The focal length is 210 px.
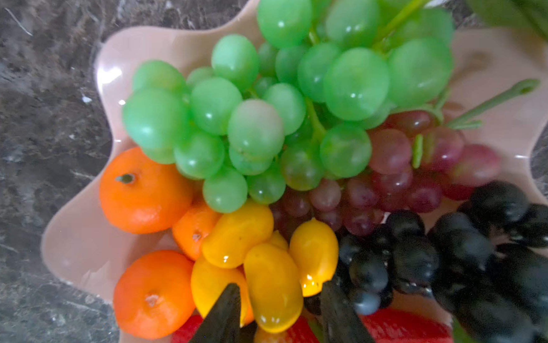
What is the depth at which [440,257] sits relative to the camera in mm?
81

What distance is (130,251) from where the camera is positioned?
129 millimetres

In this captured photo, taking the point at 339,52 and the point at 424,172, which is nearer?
the point at 339,52

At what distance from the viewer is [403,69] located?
0.057m

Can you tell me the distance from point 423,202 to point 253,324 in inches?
4.78

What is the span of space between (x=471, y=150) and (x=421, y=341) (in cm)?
9.1

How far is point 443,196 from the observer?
10.6 cm

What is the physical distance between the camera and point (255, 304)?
92mm

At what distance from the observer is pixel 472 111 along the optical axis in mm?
85

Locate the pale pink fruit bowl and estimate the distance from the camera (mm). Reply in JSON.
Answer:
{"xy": [78, 247], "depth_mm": 114}

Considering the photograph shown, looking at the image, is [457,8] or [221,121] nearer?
[221,121]

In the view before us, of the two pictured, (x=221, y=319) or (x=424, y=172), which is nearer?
(x=221, y=319)

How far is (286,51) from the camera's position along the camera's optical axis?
8.3 centimetres

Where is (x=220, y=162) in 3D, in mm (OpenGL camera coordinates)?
(-20, 3, -80)

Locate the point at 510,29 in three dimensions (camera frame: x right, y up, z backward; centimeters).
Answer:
(9.0, 5.0, -7.6)

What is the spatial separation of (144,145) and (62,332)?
0.803 feet

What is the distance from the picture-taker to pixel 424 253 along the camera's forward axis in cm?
8.1

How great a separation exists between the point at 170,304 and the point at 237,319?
0.046 metres
